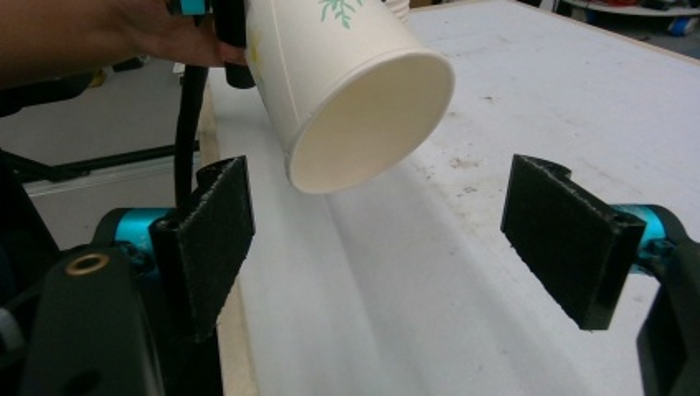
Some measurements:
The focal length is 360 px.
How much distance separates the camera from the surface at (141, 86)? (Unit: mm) About 1918 mm from the camera.
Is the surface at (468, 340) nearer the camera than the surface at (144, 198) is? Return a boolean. true
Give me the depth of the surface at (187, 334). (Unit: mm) Its depth is about 73 mm.
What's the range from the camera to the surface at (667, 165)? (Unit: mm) The surface at (667, 165) sits about 261 mm away.
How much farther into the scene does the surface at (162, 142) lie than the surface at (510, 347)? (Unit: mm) Depth difference is 1315 mm.
